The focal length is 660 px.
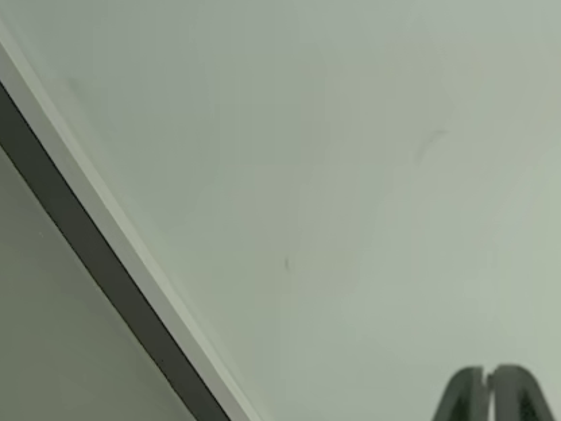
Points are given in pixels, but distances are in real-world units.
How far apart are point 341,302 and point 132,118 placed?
0.246m

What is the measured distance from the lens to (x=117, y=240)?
70.5 cm

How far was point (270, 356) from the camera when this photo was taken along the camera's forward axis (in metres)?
0.725

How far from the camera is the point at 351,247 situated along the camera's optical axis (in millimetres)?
636

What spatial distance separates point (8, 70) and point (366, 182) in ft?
1.024

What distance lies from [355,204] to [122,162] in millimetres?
217

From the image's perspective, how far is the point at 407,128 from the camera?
56.9cm

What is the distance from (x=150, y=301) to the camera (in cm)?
72.7

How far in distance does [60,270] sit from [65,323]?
5.2cm

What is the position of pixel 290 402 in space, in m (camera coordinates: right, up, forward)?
(0.008, -0.215, 0.745)

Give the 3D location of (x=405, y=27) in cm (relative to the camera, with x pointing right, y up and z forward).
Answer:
(9.8, 14.2, 53.8)

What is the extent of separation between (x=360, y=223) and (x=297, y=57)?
0.492 feet

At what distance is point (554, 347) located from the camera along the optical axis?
1.983 feet

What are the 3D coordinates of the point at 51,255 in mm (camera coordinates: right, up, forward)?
(-210, -48, 709)

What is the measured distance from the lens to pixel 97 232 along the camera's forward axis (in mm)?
717

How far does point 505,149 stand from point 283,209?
212 mm

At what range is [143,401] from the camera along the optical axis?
0.738 meters

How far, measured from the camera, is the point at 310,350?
0.703m
